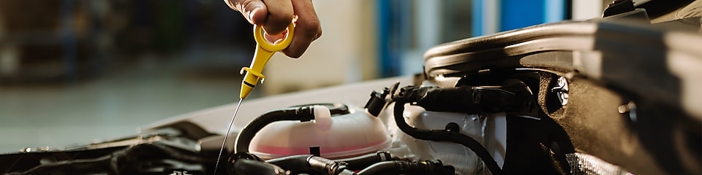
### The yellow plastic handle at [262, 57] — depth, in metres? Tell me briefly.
That's 1.29 m.

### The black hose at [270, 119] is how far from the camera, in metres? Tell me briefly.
It's 1.34 m away.

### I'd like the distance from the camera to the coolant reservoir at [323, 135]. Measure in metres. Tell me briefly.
That's 1.32 m.

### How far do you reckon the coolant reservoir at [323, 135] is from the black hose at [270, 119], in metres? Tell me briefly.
Around 0.08 m.

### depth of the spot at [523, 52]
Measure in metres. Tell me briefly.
Around 1.19 m.

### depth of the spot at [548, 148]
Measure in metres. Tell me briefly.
It's about 1.20 m away.

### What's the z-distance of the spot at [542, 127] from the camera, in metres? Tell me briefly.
I'd say 1.20 m.

